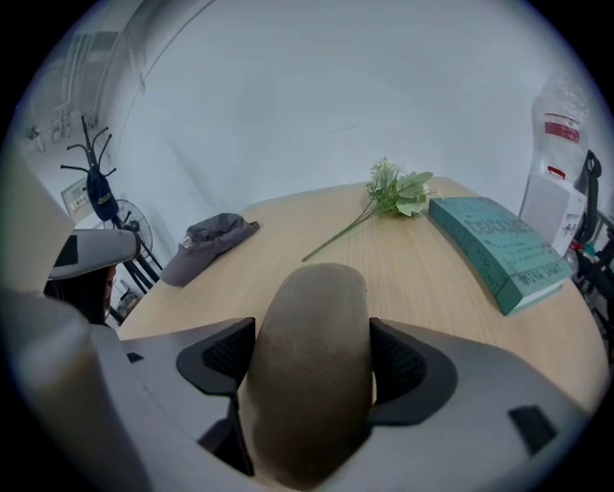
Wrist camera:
Prompt: Answer this for the image: pixel (308, 382) closer to the camera than the table at (423, 259)?
A: Yes B: No
Response: A: Yes

Prompt: Please give distance of the table at (423, 259) from pixel (334, 112).
A: 0.67 m B: 1.01 m C: 0.44 m
Response: A: 0.67 m

Prompt: What's the depth to pixel (314, 159)?
A: 2.75 m B: 1.32 m C: 0.63 m D: 0.31 m
Response: C: 0.63 m

Prompt: Camera-to-pixel (256, 230) range?
A: 0.12 m B: 0.45 m C: 0.23 m
Response: B: 0.45 m

Prompt: Where along the depth axis is pixel (334, 112), counting from the camera?
A: 0.91 m B: 0.49 m C: 0.26 m
Response: B: 0.49 m

